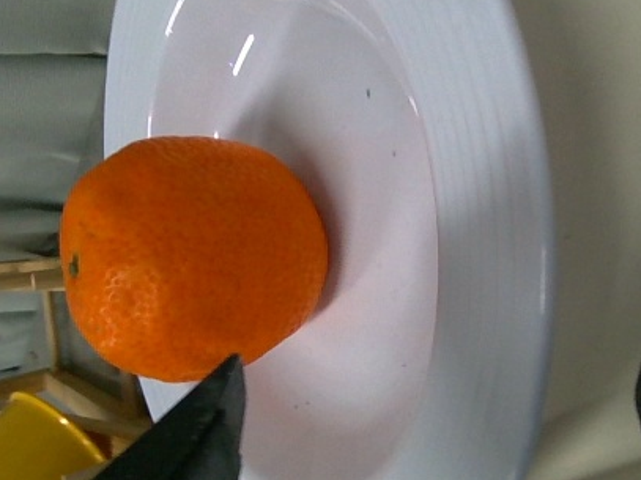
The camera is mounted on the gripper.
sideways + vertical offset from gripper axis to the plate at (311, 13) left by 2.7 cm, then up by 3.3 cm
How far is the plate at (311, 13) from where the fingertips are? 12.1 cm
